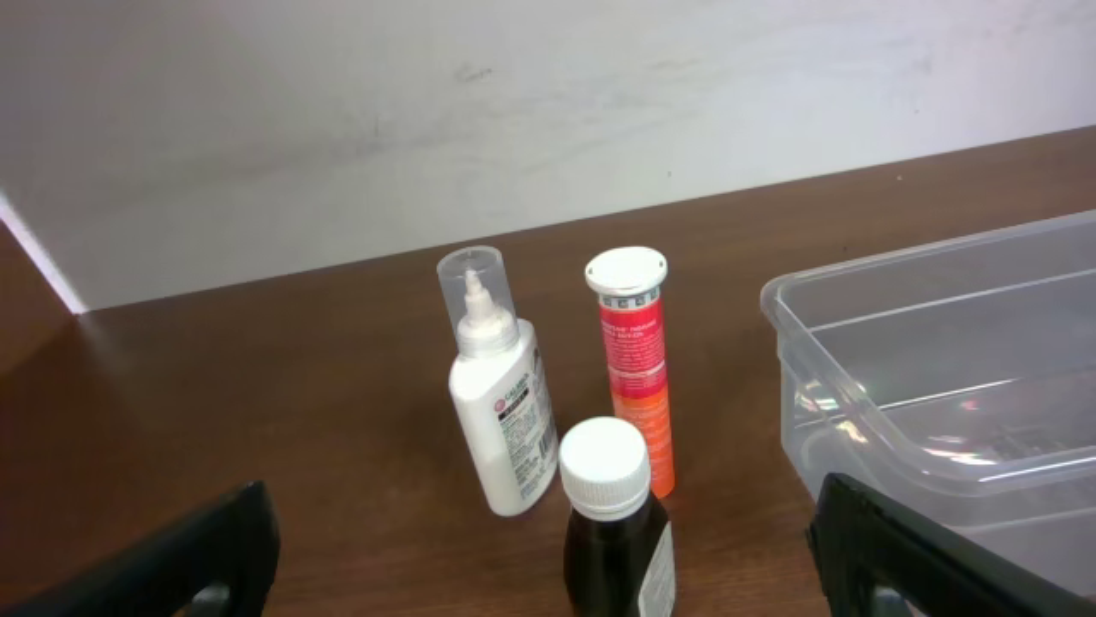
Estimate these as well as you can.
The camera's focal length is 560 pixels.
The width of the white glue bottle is 4.9 cm.
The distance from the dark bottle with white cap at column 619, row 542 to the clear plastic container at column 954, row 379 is 24.7 cm.
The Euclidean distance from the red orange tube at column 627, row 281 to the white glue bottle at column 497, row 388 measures 7.8 cm.
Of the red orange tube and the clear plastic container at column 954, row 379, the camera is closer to the red orange tube.
